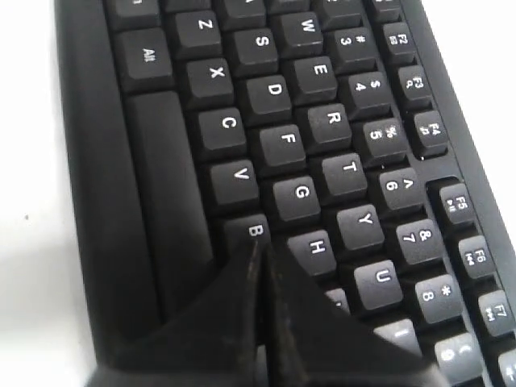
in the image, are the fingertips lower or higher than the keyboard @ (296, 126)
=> In the image, the fingertips appear lower than the keyboard @ (296, 126).
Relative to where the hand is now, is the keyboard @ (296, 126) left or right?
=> The keyboard is positioned to the gripper's right.
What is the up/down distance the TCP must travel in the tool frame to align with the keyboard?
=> In the eye-in-hand camera, the up/down gap between the gripper's aim and the keyboard is 4.1 cm up.
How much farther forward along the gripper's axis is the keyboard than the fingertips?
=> Counting only the direction the gripper points, the keyboard is ahead of the jaw tips by 3.5 cm.
